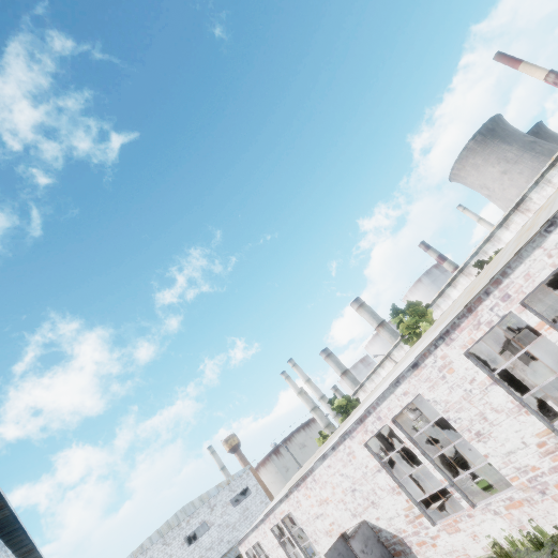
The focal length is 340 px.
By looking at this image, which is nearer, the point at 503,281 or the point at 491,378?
the point at 503,281

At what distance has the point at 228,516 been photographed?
136 feet

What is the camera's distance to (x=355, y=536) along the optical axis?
1297 centimetres

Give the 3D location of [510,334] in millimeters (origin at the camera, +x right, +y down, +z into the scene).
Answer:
(19892, 4848, 29267)

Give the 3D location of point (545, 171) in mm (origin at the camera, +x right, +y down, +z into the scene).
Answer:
(25777, -10284, 33026)

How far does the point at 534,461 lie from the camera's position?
827cm

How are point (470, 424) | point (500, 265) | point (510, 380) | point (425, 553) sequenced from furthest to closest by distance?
point (510, 380) > point (425, 553) > point (470, 424) > point (500, 265)

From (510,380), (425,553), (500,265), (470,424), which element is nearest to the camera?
(500,265)

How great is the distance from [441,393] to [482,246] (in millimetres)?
35144

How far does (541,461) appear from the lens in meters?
8.17

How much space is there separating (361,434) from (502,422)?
16.6 feet

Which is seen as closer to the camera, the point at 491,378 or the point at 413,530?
the point at 491,378

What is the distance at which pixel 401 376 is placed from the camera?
10.5 metres

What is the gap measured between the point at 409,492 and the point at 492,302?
769cm

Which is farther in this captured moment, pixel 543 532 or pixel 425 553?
pixel 425 553

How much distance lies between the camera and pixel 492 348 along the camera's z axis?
36.4 ft

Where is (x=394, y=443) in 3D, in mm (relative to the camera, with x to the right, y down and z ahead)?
(9350, 13388, 27500)

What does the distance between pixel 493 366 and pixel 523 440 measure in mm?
13591

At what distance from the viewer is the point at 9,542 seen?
7.70 meters

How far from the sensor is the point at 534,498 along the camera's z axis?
8.50 m

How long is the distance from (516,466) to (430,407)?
1659 cm

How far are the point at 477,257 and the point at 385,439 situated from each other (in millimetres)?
24087

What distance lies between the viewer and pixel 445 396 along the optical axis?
9580 mm
